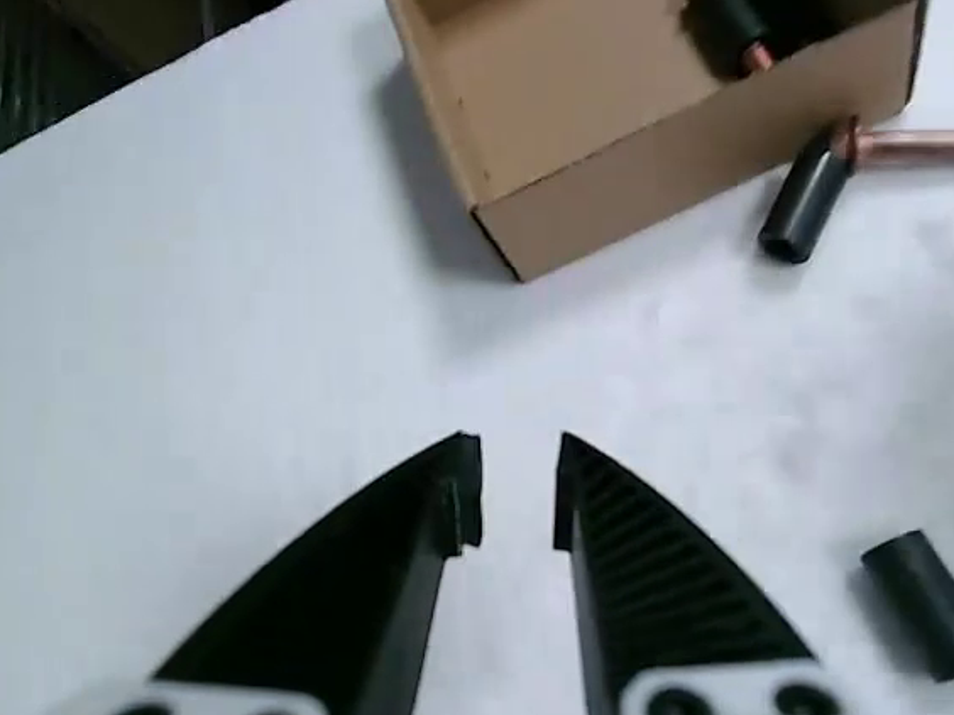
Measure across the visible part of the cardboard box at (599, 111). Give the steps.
Real span ≈ 16.1 cm
Edges: (428, 111), (895, 111)
Apparent span = 895 − 428 = 467 px
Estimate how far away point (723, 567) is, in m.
0.100
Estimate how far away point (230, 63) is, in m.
0.404
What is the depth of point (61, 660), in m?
0.282
